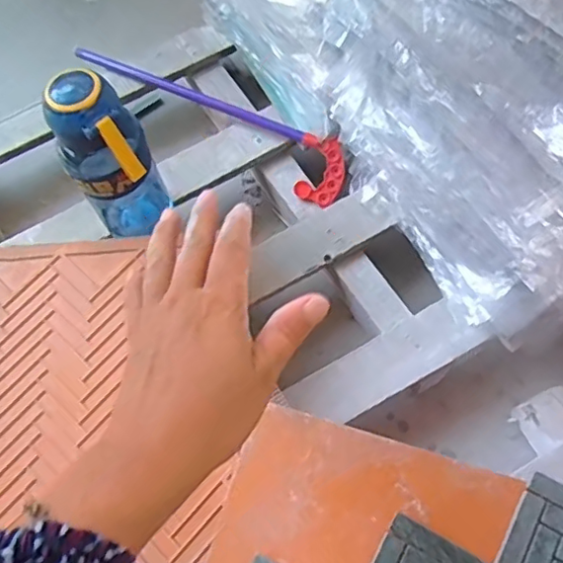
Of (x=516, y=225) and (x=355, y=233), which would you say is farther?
(x=355, y=233)

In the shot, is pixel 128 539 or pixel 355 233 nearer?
pixel 128 539

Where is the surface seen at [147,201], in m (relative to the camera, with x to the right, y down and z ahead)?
(-0.156, -0.093, 0.692)

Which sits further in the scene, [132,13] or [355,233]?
[132,13]

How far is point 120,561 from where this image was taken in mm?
215

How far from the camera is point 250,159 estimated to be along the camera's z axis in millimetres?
741

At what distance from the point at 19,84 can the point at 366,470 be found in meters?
0.75

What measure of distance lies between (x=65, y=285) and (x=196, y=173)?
224 millimetres

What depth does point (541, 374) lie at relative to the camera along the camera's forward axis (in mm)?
681

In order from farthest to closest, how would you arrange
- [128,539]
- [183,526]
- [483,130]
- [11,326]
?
[11,326] > [183,526] > [483,130] > [128,539]

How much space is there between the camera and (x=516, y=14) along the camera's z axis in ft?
1.20

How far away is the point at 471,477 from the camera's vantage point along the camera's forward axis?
1.248ft

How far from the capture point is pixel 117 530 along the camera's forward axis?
0.702 feet

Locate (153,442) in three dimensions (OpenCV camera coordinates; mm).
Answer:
(-50, 64, 234)

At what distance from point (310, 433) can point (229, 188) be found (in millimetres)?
467

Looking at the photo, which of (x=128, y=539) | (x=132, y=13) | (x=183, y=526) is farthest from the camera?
(x=132, y=13)

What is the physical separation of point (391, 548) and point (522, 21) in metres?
0.34

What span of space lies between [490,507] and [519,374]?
352 mm

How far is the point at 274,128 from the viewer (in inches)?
28.85

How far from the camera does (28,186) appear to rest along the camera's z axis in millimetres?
796

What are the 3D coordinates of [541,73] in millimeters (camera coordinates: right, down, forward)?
(166, -132, 378)

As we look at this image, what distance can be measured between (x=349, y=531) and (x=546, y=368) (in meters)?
0.40

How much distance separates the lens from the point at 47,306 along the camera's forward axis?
580 mm
